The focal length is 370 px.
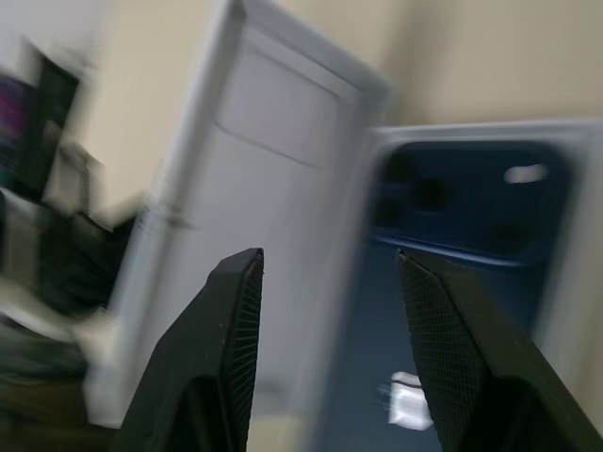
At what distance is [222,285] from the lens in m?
0.075

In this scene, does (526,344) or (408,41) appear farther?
(408,41)

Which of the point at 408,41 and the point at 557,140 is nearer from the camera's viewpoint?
the point at 557,140

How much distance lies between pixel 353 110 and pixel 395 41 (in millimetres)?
35

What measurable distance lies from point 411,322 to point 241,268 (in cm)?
4.4

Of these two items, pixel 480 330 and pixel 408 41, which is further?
pixel 408 41

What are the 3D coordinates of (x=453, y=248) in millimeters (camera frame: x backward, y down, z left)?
(-127, 8, -54)

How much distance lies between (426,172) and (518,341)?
92mm

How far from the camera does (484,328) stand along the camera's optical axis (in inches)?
2.45

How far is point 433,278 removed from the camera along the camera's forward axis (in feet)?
0.247

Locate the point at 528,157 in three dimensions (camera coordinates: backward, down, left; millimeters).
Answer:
(-114, -21, -72)

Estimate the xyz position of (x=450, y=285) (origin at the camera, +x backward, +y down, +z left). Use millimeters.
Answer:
(-71, 12, -30)

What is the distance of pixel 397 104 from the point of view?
0.516ft

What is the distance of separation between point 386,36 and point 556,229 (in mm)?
112

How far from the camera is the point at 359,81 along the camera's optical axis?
0.549 ft

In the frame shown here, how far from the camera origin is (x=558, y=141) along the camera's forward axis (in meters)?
0.109

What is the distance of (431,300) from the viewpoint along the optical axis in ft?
0.254

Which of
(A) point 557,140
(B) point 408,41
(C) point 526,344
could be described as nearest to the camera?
(C) point 526,344

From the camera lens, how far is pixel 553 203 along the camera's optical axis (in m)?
0.106

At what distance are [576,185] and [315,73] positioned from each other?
4.14 inches

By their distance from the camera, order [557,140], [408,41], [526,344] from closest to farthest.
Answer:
1. [526,344]
2. [557,140]
3. [408,41]

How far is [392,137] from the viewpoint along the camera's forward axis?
155 mm
